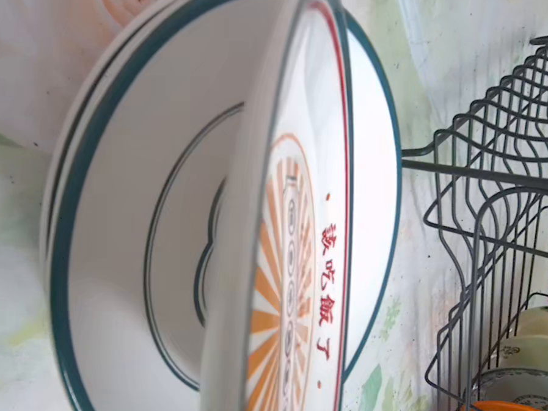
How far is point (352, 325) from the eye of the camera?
21.8 centimetres

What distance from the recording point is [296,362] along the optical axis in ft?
0.50

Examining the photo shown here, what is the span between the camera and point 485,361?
19.28 inches

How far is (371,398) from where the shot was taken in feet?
1.08

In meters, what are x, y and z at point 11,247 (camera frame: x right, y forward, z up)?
(-0.083, 0.121, -0.012)

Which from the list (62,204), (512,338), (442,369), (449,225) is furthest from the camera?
(512,338)

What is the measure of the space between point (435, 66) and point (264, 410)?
0.867ft

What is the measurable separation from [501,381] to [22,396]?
1.546 feet

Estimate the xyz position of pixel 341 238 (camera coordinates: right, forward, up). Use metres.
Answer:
(0.030, 0.196, -0.015)

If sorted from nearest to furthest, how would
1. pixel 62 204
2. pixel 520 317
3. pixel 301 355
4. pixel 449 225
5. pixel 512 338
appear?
pixel 62 204, pixel 301 355, pixel 449 225, pixel 512 338, pixel 520 317

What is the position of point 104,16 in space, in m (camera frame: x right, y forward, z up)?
(-0.055, 0.131, 0.056)

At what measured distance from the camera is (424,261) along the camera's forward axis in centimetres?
35.4

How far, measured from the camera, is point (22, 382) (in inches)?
5.13

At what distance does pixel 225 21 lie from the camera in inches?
4.81

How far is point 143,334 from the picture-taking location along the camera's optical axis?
0.412 feet

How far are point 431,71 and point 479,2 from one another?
3.26 inches

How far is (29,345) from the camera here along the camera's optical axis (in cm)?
13.0

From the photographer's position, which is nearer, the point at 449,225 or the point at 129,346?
the point at 129,346

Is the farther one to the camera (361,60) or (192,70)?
(361,60)

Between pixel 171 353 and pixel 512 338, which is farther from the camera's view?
pixel 512 338

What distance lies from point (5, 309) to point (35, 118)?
0.190 ft

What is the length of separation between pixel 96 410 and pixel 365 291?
0.496 feet

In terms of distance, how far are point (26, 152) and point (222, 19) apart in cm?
7.0
